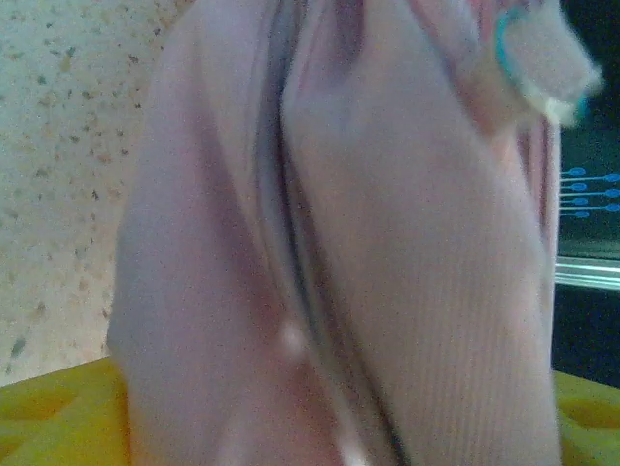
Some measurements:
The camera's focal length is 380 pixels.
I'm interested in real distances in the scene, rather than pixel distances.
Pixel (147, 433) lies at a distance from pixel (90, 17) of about 14 centimeters.
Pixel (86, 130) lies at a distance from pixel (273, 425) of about 12 centimeters.
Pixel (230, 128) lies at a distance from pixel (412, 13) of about 3 centimeters.
